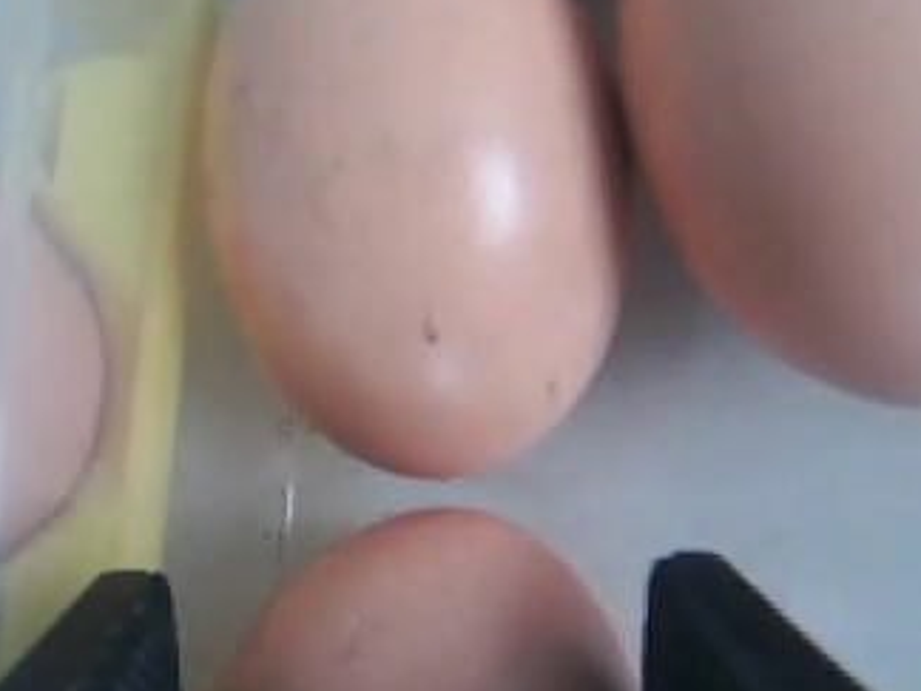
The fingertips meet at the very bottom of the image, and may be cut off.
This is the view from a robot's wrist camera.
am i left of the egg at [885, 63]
Yes
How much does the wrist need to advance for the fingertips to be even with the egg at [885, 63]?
Approximately 8 millimetres.
